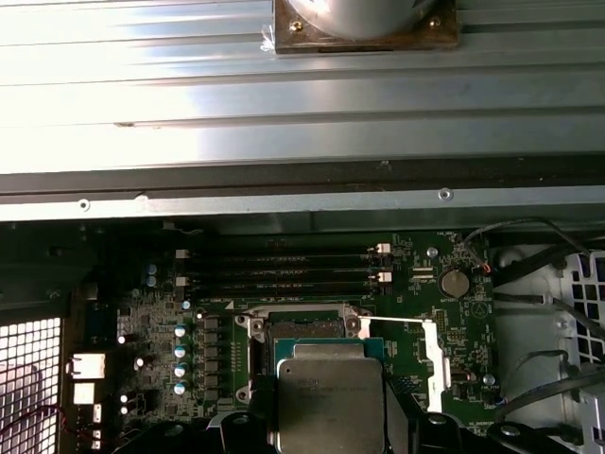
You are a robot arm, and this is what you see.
Query: Estimate the extra distance from the camera to point (169, 221) compared with point (268, 377).
a) 2.3 inches
b) 1.4 inches
c) 3.9 inches
Result: c)
Query: Looking at this photo, what's the depth of point (98, 61)?
a) 3.1 inches
b) 13.2 inches
c) 6.4 inches
Result: b)
Query: For this image, is point (60, 114) less than 8.1 inches away from the camera?
a) Yes
b) No
Result: b)
Query: Estimate the camera's range to point (269, 356).
a) 20.3 inches
b) 10.9 inches
c) 37.9 inches
Result: b)
Query: How far is it from point (60, 114) over to point (367, 362)?
a) 20.0 inches
b) 6.1 inches
c) 9.0 inches
d) 13.4 inches
Result: d)
Query: Taking 30 inches as the threshold, is point (291, 322) beyond it from the camera?
a) No
b) Yes
Result: a)
